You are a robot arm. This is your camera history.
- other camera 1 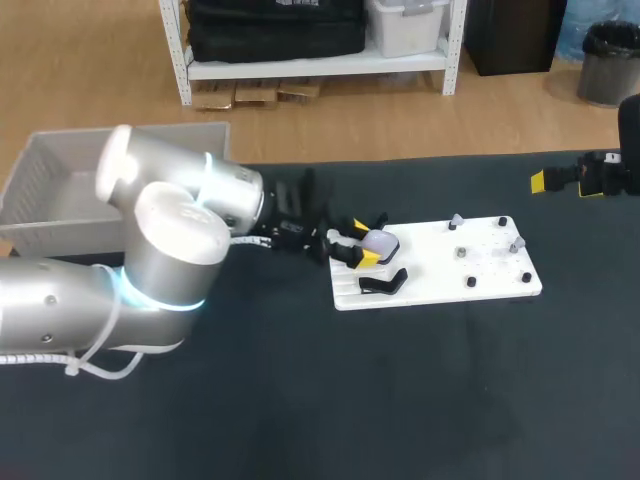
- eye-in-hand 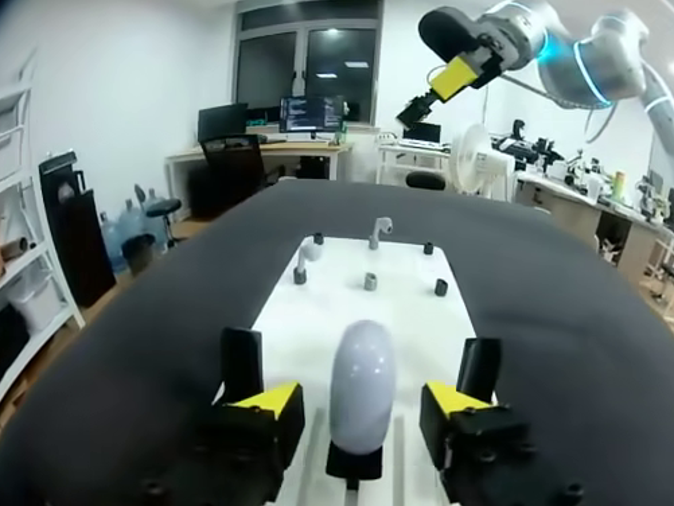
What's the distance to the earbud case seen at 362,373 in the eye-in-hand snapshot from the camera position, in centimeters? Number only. 9
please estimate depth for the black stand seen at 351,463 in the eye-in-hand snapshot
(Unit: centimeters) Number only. 8
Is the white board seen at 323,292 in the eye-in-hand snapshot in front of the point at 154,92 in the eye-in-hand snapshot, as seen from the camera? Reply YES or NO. YES
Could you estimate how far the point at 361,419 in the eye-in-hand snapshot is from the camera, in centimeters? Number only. 8
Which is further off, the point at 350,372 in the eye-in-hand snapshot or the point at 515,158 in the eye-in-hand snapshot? point at 515,158 in the eye-in-hand snapshot
